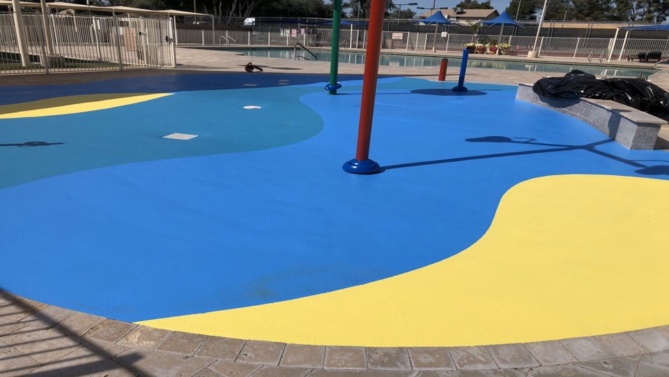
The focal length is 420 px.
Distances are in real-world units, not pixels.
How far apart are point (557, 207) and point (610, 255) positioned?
49.4 inches

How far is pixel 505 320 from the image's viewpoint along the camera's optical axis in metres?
3.21

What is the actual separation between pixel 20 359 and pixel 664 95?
13.6 metres

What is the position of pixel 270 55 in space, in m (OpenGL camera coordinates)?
(-5.14, 10.58, -33.66)

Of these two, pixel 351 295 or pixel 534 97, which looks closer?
pixel 351 295

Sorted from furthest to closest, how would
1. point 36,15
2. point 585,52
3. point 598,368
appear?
1. point 585,52
2. point 36,15
3. point 598,368

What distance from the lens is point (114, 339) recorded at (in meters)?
2.79

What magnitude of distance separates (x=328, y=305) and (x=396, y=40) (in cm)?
4337

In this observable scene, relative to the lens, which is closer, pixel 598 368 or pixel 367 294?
pixel 598 368

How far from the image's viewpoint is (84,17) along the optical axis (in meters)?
16.4

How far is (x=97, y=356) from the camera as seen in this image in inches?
103

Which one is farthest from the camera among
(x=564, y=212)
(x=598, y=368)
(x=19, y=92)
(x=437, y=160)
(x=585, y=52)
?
(x=585, y=52)

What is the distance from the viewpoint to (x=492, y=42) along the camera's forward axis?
42438 mm

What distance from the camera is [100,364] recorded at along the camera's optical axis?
256 cm

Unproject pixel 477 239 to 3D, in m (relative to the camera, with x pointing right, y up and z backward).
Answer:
(1.54, -0.55, -4.54)

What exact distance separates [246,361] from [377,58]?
4439mm

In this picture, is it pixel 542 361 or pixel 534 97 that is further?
pixel 534 97

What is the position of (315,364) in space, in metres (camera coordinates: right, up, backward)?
(-0.12, -1.11, -2.67)

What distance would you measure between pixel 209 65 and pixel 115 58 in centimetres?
518

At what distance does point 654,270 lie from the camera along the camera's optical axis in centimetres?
404

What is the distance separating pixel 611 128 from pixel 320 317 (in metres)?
9.19

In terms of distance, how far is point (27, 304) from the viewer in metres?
3.12

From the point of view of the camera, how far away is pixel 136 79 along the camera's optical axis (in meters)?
15.4
